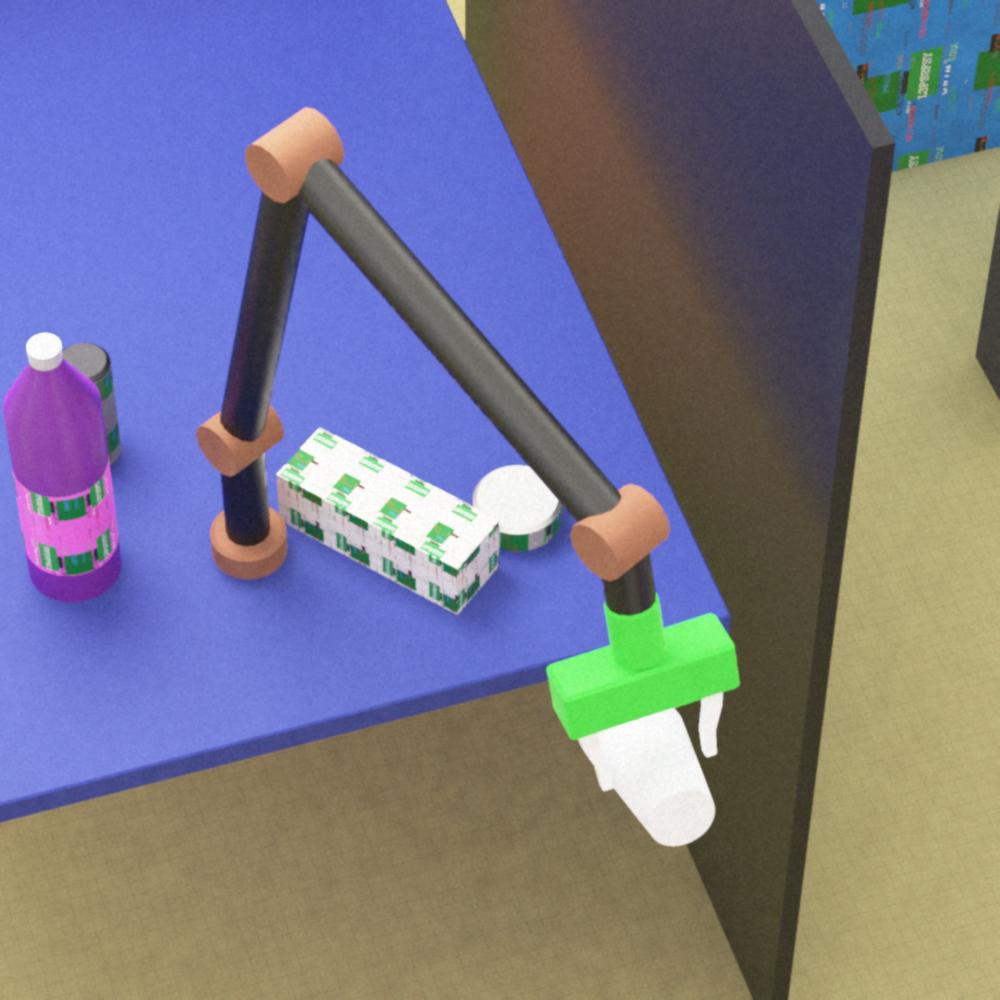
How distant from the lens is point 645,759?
299.6cm

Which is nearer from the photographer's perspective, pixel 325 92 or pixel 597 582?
pixel 597 582

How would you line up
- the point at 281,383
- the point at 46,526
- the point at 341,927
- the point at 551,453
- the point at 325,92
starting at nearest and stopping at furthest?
the point at 551,453 < the point at 46,526 < the point at 281,383 < the point at 325,92 < the point at 341,927

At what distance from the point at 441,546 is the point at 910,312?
1.497 m

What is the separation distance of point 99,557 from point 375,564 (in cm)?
26.0

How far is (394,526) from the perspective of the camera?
10.855 ft

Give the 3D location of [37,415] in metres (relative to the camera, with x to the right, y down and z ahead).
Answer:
(-0.411, -0.075, 3.151)

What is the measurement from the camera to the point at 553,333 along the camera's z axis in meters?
3.559

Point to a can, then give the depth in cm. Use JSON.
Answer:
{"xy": [519, 507], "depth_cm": 336.9}

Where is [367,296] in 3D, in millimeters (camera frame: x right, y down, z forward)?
(-134, -206, 3590)

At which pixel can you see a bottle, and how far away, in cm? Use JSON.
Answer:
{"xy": [62, 476], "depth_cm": 319.8}

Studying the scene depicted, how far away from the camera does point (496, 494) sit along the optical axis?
3379mm

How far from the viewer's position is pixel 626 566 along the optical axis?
9.332 ft

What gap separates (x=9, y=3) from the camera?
3.865 metres

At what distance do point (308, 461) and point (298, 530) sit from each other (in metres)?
0.075

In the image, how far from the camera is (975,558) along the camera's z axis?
4.377 m

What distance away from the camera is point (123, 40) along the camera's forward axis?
382.8cm

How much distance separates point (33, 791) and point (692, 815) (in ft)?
2.042
